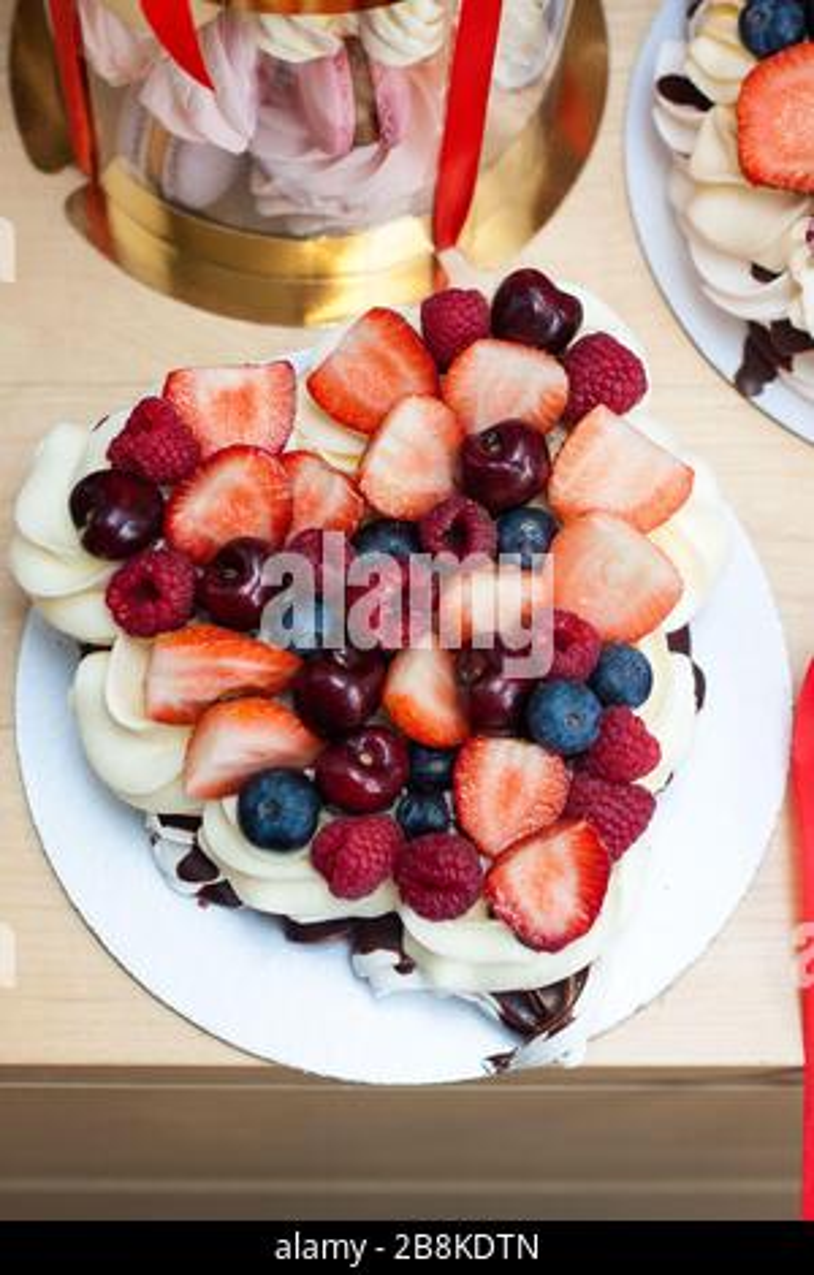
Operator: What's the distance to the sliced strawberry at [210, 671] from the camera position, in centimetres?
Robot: That's 74.6 centimetres.
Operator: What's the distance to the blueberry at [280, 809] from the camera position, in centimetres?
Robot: That's 73.3 centimetres.
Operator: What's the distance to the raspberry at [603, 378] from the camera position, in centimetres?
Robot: That's 77.7 centimetres.
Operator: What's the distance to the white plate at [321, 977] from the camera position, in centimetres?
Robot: That's 77.0 centimetres.
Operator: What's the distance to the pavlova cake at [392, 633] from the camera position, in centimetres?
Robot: That's 74.8 centimetres.
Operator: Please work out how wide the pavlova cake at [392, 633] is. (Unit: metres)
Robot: Maybe 0.178 metres.
